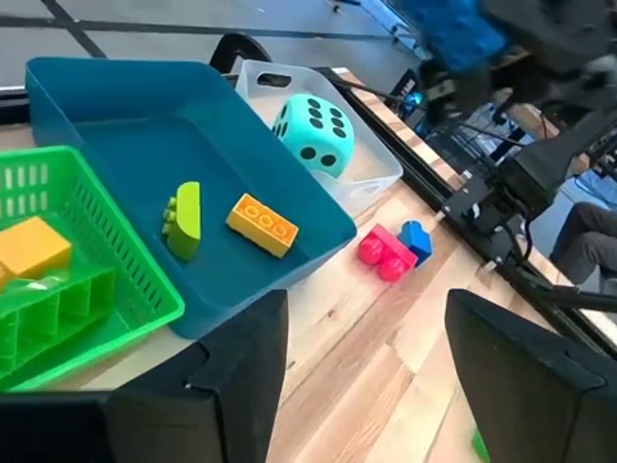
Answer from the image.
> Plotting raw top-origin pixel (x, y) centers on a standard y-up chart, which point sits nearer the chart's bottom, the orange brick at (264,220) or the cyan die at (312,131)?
the cyan die
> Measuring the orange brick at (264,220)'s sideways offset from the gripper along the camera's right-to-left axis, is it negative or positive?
positive
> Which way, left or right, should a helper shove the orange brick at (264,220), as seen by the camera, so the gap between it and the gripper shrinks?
right
